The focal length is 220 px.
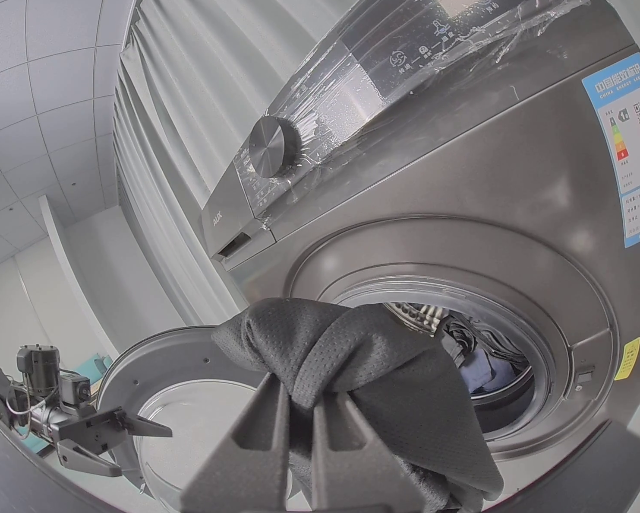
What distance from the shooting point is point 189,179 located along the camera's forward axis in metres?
1.154

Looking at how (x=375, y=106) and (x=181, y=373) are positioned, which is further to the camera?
(x=181, y=373)

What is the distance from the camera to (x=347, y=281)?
0.258m

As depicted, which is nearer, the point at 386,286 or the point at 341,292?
the point at 386,286

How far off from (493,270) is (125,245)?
449.7 cm

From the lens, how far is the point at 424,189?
5.96 inches

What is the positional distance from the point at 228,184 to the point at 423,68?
263 millimetres

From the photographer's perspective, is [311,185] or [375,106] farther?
[311,185]

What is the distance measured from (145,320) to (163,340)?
12.458ft

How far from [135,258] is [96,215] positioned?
3.763ft

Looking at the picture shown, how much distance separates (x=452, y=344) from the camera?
1.260 feet

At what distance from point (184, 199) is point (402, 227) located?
143.0 centimetres

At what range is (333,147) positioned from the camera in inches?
6.44

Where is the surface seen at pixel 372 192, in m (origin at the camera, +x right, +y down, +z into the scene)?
(0.043, -0.050, 0.174)

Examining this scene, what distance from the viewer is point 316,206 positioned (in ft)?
0.697

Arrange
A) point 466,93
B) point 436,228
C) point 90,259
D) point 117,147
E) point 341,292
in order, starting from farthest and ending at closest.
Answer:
point 90,259 → point 117,147 → point 341,292 → point 436,228 → point 466,93

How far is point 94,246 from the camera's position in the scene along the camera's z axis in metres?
2.662

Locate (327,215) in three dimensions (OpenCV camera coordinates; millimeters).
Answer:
(8, -39, 210)

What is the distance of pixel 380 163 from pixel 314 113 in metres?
0.068

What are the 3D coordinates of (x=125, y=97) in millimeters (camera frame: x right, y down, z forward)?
(-1638, -1370, 1213)

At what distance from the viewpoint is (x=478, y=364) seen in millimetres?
359

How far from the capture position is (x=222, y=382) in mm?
318

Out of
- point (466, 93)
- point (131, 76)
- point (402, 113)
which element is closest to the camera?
point (466, 93)
